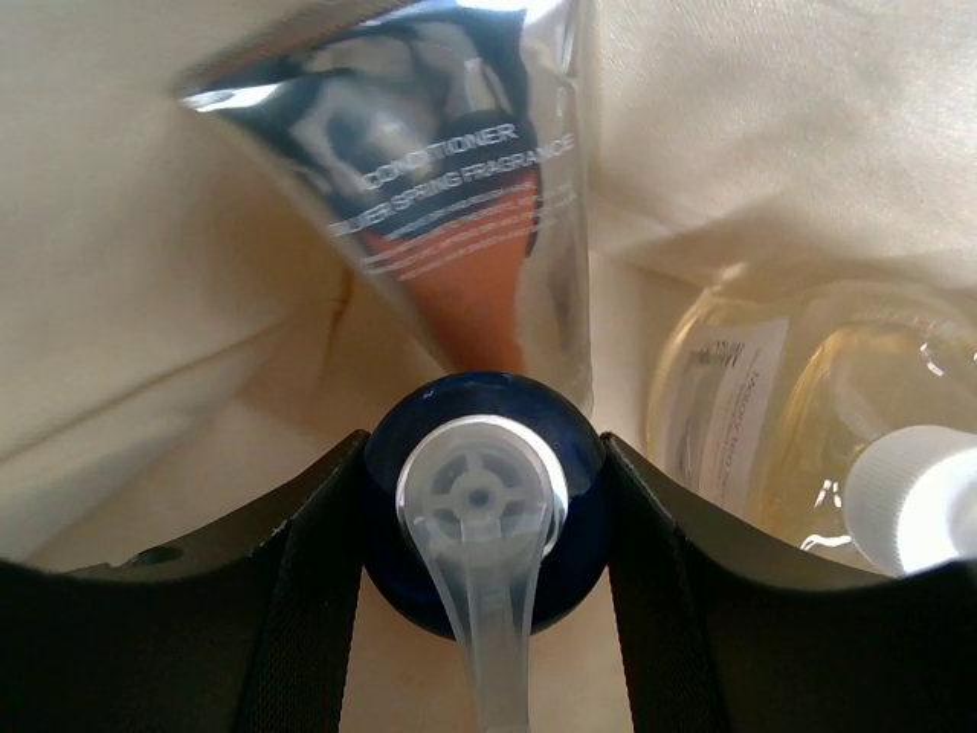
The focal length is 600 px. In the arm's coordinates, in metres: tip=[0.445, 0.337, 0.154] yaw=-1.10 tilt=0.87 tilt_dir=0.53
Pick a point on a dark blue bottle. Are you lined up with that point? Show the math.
Dark blue bottle: pixel (400, 582)
Going straight down, the gripper lands at: (487, 438)
Offset right in the image ≈ -0.014 m
Offset up in the image ≈ -0.023 m
Image right, in the arm's axes = (cos(yaw), sin(yaw)) = (cos(-1.10), sin(-1.10)) = (0.454, -0.891)
Image up, in the arm's axes = (-sin(yaw), cos(yaw)) = (0.891, 0.454)
Move = offset right · image right + offset up · image up = -0.014 · (0.454, -0.891) + (-0.023) · (0.891, 0.454) = (-0.027, 0.002) m
New position = tip + move = (0.445, 0.337) + (-0.027, 0.002) = (0.418, 0.339) m
Length of the move = √((-0.027)² + 0.002²) = 0.027 m
Lined up (within 0.02 m)? 0.027 ≥ 0.02, so no
